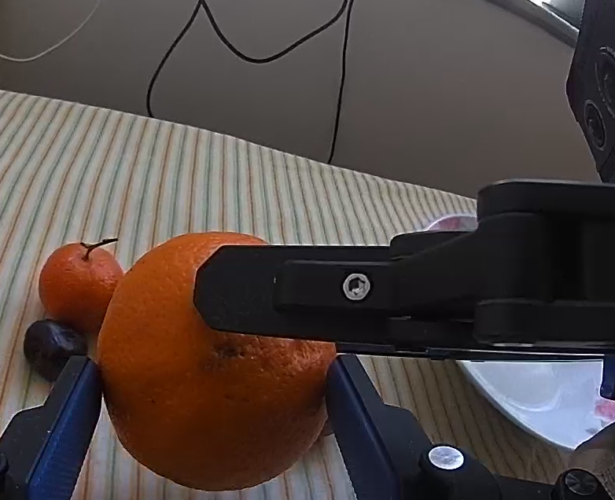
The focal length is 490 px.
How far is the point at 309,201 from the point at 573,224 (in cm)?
26.4

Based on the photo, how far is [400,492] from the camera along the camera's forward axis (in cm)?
7.2

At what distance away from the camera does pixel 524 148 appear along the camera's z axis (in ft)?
2.05

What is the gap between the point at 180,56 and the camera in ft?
1.55

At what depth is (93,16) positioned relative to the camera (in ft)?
1.38

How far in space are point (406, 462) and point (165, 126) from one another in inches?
11.85

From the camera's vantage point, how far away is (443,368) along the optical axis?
0.25 meters

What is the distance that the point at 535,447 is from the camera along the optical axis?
23.0 cm

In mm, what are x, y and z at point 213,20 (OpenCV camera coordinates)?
(-88, -234, 446)

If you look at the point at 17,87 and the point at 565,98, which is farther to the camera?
the point at 565,98

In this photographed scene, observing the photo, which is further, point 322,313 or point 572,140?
point 572,140

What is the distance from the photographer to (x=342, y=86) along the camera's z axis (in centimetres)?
53.2

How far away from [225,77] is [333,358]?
44.8 cm

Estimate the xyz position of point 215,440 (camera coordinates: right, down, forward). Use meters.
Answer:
(-0.020, 0.044, 0.103)

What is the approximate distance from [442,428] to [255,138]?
1.381ft

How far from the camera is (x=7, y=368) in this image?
0.16 m

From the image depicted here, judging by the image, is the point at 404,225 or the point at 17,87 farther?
the point at 17,87

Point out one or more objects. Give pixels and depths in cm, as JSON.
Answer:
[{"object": "plate", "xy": [539, 400], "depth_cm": 25.2}]
